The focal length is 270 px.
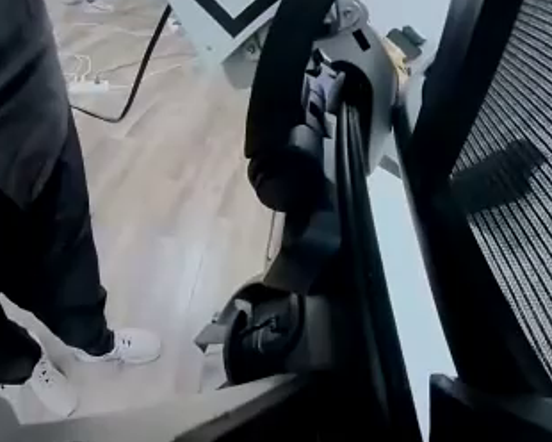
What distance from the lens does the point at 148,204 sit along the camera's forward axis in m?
1.106

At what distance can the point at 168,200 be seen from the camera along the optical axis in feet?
3.762

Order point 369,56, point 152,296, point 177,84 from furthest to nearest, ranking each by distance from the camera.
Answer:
point 177,84, point 152,296, point 369,56

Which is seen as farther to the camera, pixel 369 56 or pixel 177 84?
pixel 177 84

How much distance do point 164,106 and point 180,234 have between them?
77.8cm

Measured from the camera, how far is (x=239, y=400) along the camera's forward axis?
0.067 metres

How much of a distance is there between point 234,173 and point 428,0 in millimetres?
2663

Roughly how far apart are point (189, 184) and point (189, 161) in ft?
0.464

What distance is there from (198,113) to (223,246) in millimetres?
821

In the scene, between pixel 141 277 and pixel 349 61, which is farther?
pixel 141 277

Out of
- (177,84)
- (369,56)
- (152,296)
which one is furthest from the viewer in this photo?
(177,84)

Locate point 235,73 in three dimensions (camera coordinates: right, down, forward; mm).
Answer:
(-32, -101, 186)

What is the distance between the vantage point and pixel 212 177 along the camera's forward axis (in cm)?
130.1

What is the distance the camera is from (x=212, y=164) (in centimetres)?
134.2

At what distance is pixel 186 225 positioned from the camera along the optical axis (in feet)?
3.643

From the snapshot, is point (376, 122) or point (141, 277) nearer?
point (376, 122)

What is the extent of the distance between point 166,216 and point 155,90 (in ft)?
2.730

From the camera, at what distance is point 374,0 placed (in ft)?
7.686

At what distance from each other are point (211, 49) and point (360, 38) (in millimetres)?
96

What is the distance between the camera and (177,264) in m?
1.007

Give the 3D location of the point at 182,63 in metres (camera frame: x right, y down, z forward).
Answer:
(-0.655, -1.007, 1.728)

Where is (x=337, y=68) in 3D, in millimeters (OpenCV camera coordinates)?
(37, -109, 179)

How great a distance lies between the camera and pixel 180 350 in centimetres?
84.1
